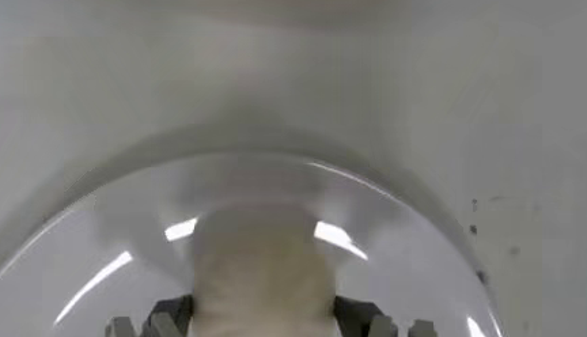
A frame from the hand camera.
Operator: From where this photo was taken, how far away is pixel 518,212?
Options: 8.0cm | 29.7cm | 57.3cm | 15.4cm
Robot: 29.7cm
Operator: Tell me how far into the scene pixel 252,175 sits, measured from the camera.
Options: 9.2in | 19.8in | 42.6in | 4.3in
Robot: 9.2in
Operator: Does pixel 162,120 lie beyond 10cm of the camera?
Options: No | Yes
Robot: Yes
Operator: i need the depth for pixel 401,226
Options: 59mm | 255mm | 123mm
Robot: 255mm
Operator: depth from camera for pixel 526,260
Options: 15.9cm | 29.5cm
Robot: 29.5cm
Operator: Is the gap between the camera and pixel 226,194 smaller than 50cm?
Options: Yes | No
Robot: Yes
